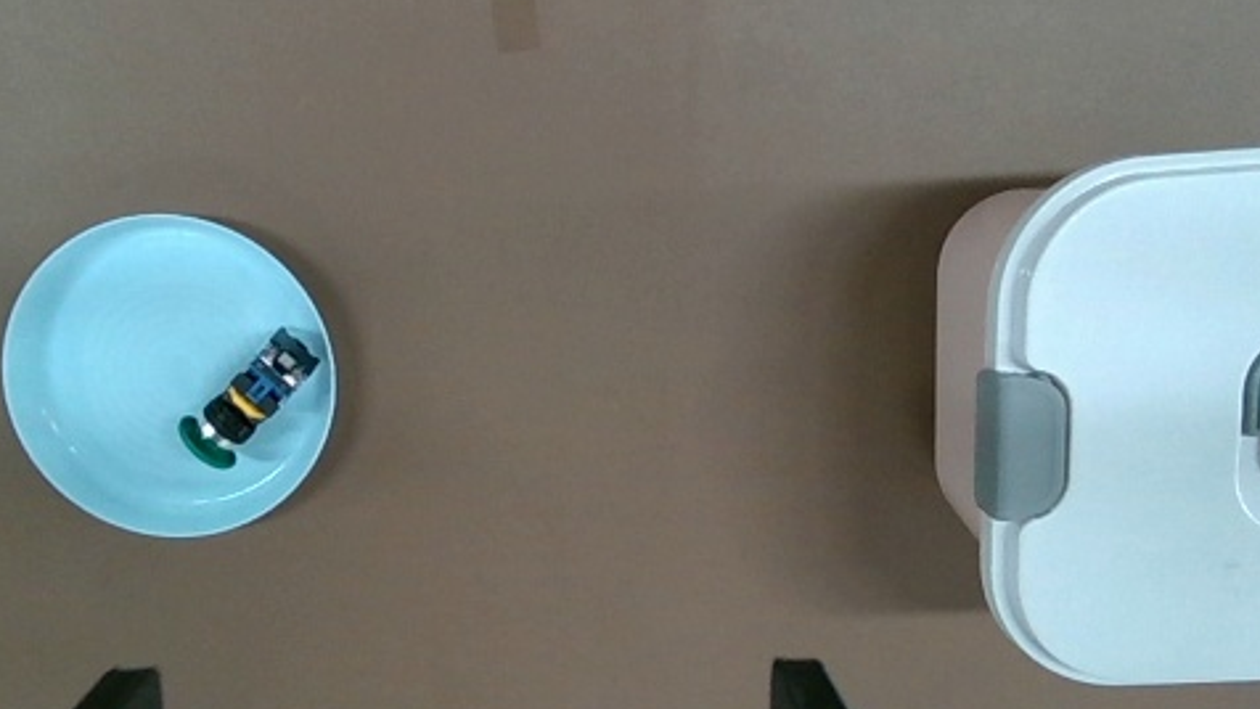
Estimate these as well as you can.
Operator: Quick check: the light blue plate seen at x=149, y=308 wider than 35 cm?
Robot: No.
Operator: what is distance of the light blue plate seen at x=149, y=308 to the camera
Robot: 583 mm.
